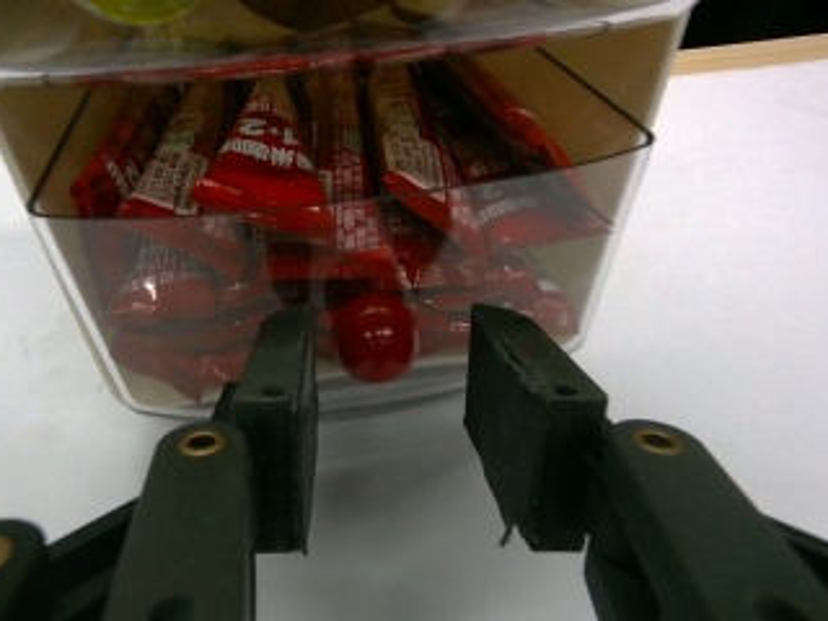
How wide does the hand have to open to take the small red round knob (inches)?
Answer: about 0.5 inches
